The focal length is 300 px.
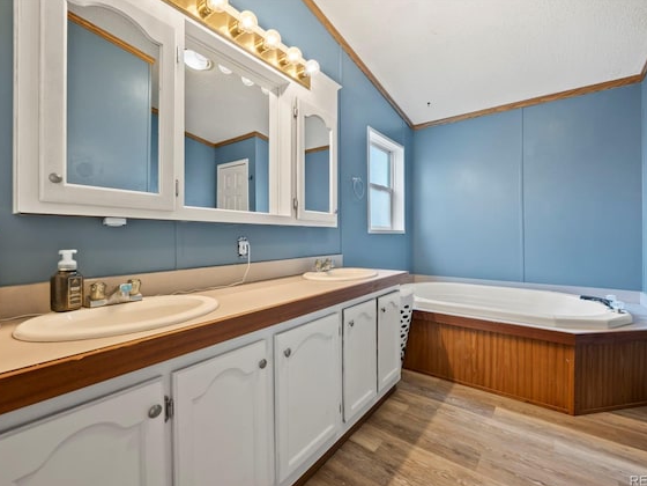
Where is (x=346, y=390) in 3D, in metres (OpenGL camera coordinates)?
(0.12, -0.77, -1.53)

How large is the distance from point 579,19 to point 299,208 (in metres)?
2.41

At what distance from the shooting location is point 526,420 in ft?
5.84

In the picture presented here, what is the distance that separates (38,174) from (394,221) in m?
3.07

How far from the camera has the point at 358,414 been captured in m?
1.66

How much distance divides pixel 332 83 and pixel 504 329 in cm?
219

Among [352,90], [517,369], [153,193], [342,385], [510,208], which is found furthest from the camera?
[510,208]

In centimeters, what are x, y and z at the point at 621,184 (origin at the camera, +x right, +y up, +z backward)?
(269, 53, -256)

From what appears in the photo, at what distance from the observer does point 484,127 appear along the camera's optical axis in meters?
3.21

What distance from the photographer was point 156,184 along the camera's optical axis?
1.23 metres

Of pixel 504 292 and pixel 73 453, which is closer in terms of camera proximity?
pixel 73 453

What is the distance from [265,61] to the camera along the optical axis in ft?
5.49

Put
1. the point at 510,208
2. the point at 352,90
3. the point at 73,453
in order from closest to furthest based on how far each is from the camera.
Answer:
the point at 73,453
the point at 352,90
the point at 510,208

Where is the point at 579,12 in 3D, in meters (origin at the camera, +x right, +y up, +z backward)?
(1.79, 1.60, -1.98)

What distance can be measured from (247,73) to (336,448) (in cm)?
207

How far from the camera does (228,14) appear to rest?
57.5 inches

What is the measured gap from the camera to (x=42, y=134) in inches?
37.3

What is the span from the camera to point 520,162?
3.02 metres

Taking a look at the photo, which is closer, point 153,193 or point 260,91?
point 153,193

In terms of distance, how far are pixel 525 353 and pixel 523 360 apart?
0.05 m

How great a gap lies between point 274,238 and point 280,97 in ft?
2.80

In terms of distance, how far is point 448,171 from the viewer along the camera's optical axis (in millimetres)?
3475
